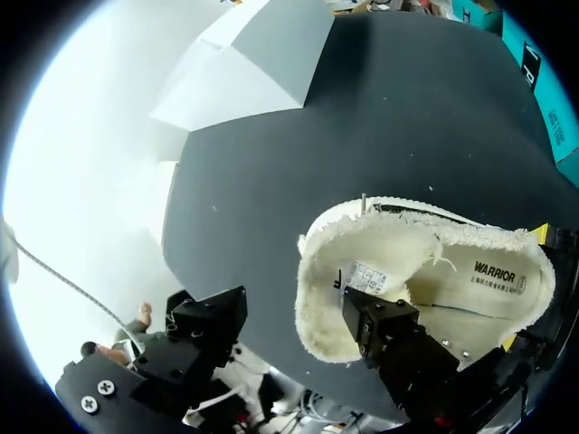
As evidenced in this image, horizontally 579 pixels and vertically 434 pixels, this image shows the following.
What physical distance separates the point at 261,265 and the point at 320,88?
267mm

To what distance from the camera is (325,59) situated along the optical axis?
22.4 cm

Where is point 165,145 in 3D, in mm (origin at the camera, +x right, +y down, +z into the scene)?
(-906, -540, 1029)

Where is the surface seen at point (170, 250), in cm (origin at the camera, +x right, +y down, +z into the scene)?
(-33.8, 7.8, 43.7)

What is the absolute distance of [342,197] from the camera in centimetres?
20.0

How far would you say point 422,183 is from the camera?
15.5 cm

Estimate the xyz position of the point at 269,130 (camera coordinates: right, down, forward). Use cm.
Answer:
(-3.9, -14.0, 26.6)

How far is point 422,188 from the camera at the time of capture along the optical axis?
0.155 meters

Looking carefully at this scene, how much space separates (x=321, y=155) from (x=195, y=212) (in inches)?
11.19

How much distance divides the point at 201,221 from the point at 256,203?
0.154 m

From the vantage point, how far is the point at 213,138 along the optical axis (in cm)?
35.5

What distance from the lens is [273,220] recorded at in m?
0.247

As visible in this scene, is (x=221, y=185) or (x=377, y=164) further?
(x=221, y=185)

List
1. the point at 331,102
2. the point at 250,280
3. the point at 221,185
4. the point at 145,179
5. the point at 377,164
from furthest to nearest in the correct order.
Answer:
the point at 145,179 > the point at 221,185 > the point at 250,280 > the point at 331,102 > the point at 377,164

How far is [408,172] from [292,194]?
13.7 cm

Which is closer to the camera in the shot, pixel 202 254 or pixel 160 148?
pixel 202 254

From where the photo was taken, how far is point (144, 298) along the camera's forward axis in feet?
3.495

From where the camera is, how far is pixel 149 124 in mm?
871

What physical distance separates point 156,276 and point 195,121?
1.348m

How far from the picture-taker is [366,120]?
0.189 metres

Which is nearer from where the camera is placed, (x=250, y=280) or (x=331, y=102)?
(x=331, y=102)

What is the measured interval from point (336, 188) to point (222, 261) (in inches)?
8.63

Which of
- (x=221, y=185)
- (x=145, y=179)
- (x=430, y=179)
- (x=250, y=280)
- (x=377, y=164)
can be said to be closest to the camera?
(x=430, y=179)
